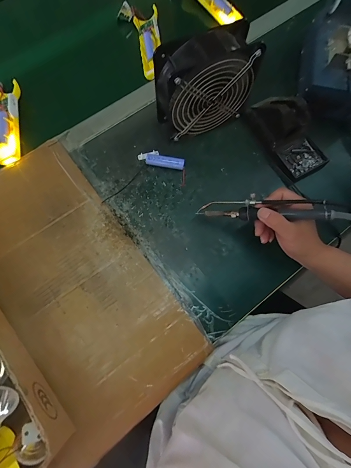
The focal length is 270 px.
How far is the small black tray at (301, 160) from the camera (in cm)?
48.4
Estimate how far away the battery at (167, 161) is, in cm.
47.1
